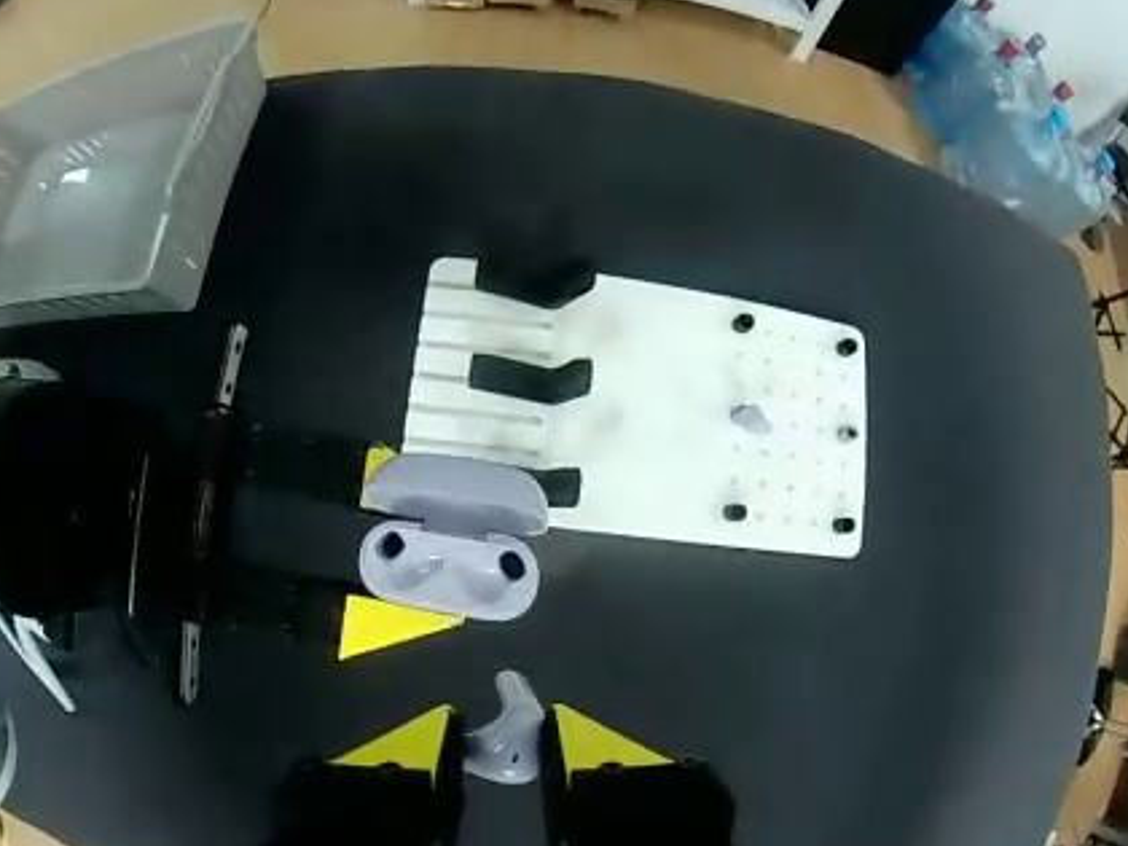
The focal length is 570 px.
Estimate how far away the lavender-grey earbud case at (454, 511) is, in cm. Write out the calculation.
True size ≈ 4.1 cm
Edges: (442, 609), (461, 457)
Apparent size = √((461 - 442)² + (609 - 457)²) = 153 px
Depth = focal length · true size / apparent size = 570 · 4.1 / 153 = 15.3 cm
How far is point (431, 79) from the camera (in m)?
0.342
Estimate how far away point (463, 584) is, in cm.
15.1
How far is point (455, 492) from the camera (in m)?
0.147
